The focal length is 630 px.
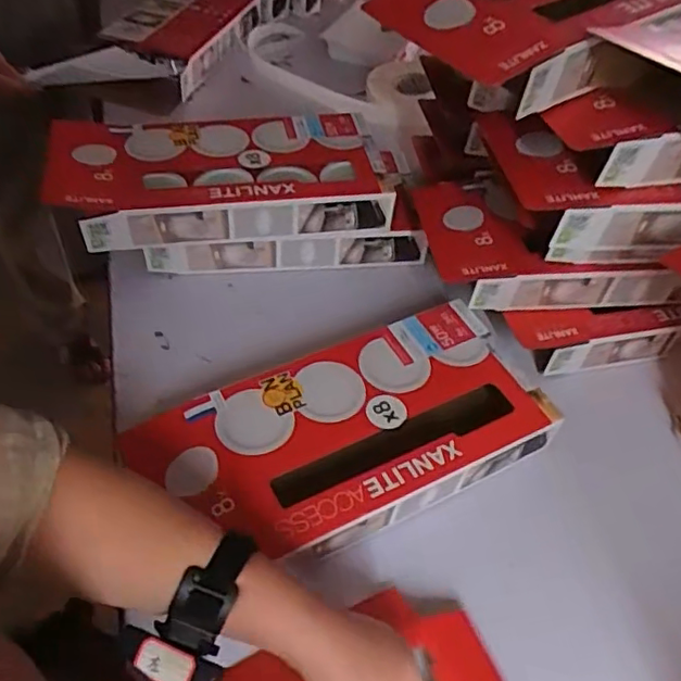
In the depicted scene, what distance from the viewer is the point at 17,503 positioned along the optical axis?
0.356 meters

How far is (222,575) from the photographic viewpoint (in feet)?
1.308

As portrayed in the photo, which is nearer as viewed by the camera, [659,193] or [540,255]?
[659,193]

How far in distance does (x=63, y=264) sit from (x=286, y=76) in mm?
697

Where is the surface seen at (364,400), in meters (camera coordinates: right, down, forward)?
(0.023, 0.058, 0.611)

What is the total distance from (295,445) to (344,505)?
2.91 inches

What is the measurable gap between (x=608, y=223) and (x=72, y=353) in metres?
1.472

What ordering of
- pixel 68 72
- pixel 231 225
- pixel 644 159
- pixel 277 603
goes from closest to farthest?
pixel 277 603 → pixel 644 159 → pixel 231 225 → pixel 68 72

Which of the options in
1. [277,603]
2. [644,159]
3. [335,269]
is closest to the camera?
[277,603]

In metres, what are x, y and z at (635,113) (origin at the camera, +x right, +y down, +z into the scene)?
(0.270, -0.208, 0.570)

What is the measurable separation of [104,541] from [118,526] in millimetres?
12

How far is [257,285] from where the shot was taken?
833 mm

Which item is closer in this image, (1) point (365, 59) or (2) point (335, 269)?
(2) point (335, 269)

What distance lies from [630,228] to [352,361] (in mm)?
295

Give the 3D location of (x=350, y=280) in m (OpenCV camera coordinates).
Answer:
(0.013, -0.081, 0.844)

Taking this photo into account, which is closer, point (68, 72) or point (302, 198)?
point (302, 198)

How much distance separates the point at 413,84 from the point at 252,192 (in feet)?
1.902

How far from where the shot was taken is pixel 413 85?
46.05 inches

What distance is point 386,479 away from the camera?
0.559 m

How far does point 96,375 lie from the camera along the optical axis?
1681 millimetres

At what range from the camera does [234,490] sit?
0.544m

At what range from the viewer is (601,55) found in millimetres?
537

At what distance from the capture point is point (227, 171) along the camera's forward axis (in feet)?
2.533
